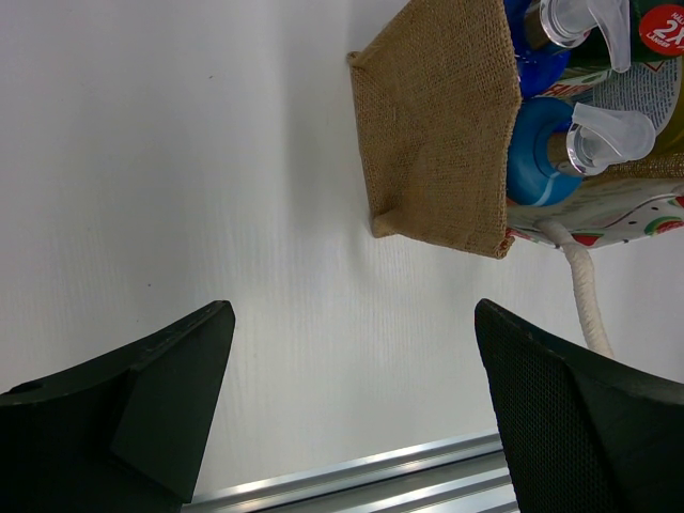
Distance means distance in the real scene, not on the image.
| Euclidean distance point (358, 389) to point (135, 115) | 10.1 inches. |
| dist point (516, 206) to point (172, 117) | 8.8 inches. |
| point (145, 153) distance to camera | 10.7 inches. |
| closer one (point (172, 117), point (516, 206)) | Point (516, 206). |
| point (358, 389) vs point (135, 115) farther | Point (358, 389). |
| viewer distance to point (242, 456) | 12.4 inches. |
| camera depth of point (379, 337) | 13.4 inches. |
